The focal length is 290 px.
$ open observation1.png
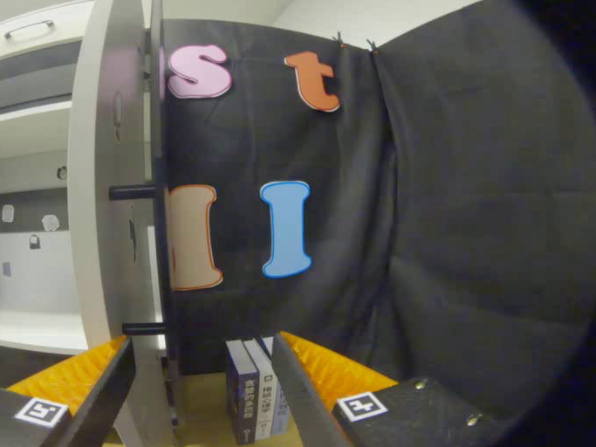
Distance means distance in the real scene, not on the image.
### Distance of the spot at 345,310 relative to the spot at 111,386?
821 mm

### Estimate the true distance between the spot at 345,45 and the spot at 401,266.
930 mm

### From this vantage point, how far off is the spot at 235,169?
719 mm

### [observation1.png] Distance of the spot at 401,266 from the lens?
818 mm

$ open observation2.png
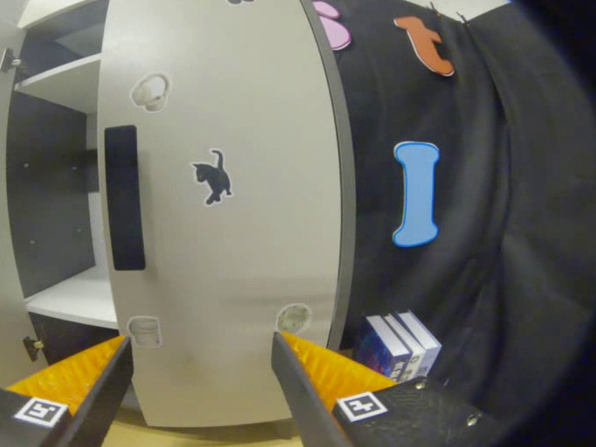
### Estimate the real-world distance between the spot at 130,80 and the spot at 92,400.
342 mm

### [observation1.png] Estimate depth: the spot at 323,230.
814 mm

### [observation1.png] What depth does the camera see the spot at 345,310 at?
836 mm

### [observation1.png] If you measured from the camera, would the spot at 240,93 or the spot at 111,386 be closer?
The spot at 111,386

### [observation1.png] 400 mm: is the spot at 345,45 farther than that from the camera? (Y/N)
Y

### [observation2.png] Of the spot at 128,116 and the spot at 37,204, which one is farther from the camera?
The spot at 37,204

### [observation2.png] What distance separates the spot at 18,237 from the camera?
286 mm

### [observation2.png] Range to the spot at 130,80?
238 mm

